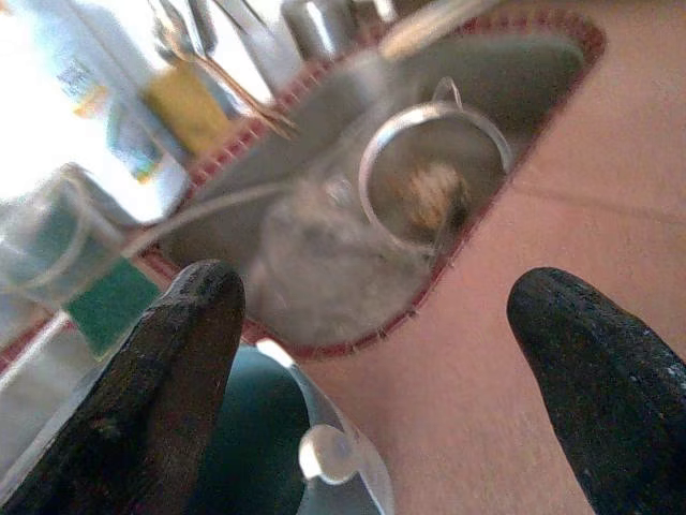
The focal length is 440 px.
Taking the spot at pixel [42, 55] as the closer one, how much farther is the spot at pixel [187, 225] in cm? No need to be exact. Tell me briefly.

By about 11 cm.

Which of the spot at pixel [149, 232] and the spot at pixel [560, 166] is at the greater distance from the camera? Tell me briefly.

The spot at pixel [149, 232], by depth.

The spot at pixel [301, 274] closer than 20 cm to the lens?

No

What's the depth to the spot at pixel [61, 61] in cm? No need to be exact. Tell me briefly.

Approximately 36 cm.

